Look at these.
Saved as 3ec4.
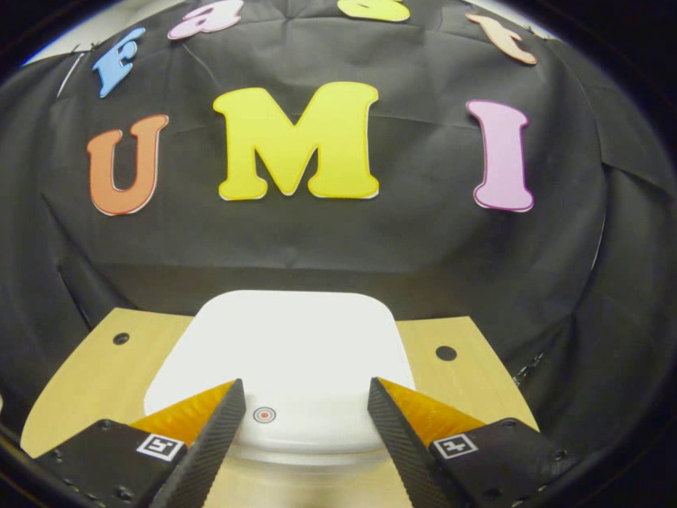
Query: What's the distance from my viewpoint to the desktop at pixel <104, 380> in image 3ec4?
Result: Approx. 12.3in
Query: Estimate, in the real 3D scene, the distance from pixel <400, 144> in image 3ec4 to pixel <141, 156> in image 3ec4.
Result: Approx. 24.2in
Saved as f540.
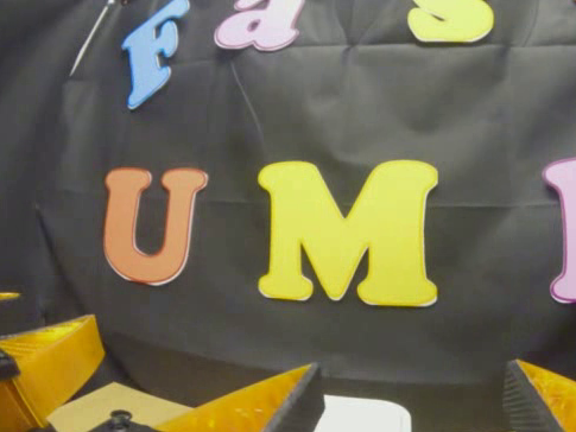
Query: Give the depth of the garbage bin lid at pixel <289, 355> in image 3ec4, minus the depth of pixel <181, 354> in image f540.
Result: -23.9in
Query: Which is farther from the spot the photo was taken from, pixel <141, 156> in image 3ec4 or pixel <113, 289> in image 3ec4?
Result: Pixel <113, 289> in image 3ec4
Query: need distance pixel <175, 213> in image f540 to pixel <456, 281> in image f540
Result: Approx. 24.2in
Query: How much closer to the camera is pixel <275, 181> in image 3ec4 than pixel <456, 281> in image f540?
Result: 3.9in
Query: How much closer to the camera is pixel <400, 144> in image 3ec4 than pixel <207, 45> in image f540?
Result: 16.7in
